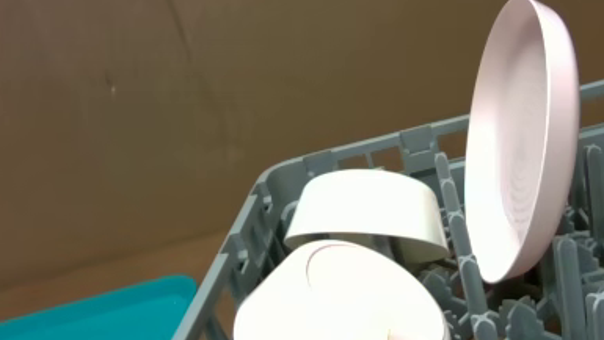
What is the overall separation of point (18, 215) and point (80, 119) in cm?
16.7

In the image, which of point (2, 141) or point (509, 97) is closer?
point (509, 97)

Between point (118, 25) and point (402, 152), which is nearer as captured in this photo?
point (402, 152)

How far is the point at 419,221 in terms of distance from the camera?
32.7 centimetres

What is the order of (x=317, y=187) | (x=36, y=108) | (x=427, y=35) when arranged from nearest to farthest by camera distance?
(x=317, y=187), (x=427, y=35), (x=36, y=108)

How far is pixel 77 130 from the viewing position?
0.638m

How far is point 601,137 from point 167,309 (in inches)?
17.50

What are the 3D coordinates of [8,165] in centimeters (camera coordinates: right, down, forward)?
(-35.8, -0.4, 66.2)

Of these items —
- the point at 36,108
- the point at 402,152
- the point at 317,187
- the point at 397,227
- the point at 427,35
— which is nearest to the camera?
the point at 397,227

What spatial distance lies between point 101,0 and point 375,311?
48.6 centimetres

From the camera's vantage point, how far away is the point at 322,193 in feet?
1.130

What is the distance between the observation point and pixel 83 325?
1.793 ft

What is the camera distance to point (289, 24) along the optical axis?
1.881 ft

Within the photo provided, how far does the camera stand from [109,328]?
52.1 centimetres

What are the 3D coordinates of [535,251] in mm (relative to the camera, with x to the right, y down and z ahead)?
(125, 43, 259)

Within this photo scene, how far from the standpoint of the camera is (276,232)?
0.465 m

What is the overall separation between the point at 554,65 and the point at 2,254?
2.364 feet

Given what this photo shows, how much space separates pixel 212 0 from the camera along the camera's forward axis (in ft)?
1.874

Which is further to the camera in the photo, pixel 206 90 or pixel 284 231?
pixel 206 90

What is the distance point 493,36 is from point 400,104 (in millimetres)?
233

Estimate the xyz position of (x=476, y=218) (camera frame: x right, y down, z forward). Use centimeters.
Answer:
(13.6, 3.8, 38.3)

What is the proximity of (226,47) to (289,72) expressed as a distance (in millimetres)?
74

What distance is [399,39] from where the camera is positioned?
22.44 inches
